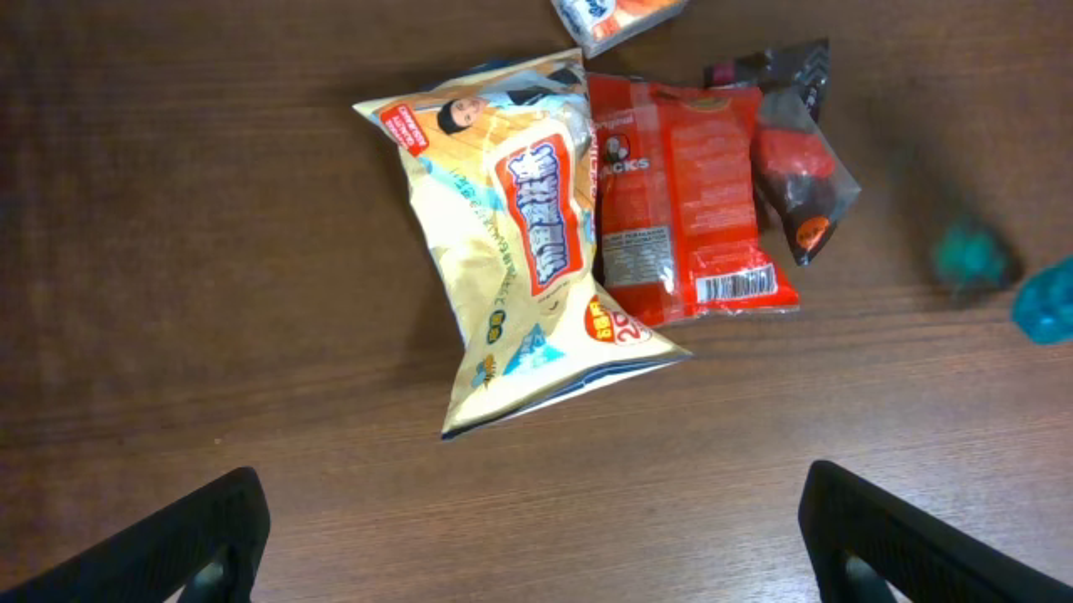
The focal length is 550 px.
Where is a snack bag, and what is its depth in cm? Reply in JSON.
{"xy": [493, 136], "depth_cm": 28.5}
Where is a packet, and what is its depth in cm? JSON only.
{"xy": [810, 190], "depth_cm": 32.8}
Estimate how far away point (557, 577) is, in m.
0.319
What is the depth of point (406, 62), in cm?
33.7
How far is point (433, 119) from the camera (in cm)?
28.3
